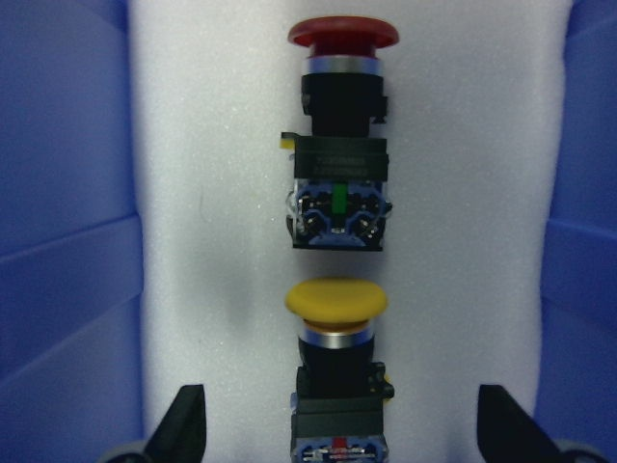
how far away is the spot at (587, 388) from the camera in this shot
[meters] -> about 0.163 m
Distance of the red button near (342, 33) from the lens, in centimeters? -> about 14.3 cm
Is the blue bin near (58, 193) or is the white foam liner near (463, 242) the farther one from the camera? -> the white foam liner
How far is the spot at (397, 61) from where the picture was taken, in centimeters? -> about 17.6 cm
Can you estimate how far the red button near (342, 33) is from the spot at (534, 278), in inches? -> about 5.0 in
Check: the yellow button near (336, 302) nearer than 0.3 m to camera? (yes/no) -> yes
